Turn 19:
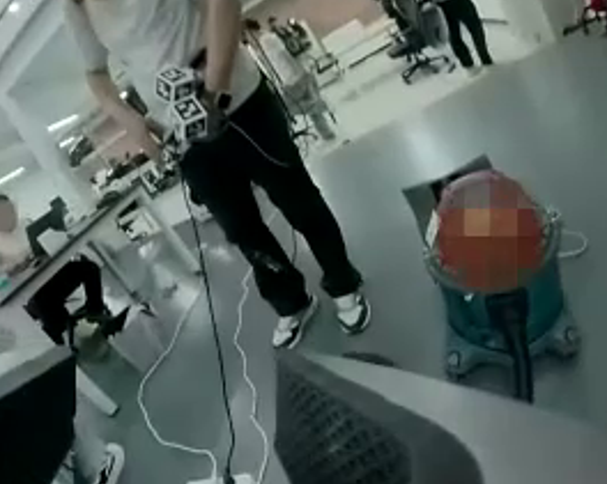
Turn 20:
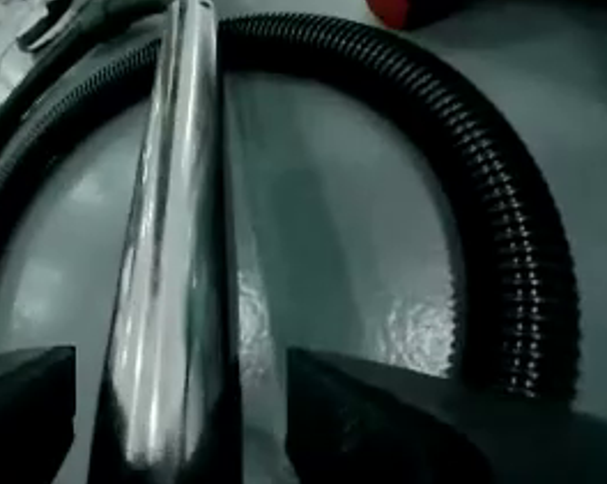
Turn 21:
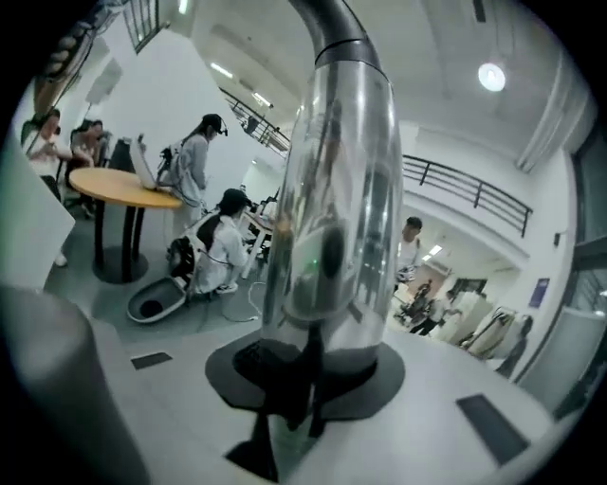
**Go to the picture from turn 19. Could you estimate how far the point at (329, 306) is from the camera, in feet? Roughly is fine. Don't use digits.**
five feet

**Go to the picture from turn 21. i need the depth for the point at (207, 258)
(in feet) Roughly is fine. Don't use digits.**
three feet

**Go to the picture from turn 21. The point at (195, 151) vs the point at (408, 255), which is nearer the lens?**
the point at (195, 151)

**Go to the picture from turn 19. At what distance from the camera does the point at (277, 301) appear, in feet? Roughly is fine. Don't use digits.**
five feet

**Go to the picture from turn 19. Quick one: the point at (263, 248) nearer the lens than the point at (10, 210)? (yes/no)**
yes

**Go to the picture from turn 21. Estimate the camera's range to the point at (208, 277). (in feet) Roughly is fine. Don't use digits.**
three feet

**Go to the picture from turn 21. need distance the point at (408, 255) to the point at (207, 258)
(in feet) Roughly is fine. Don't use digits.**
six feet

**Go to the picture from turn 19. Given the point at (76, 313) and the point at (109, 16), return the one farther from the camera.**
the point at (76, 313)

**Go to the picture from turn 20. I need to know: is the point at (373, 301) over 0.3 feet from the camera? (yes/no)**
yes

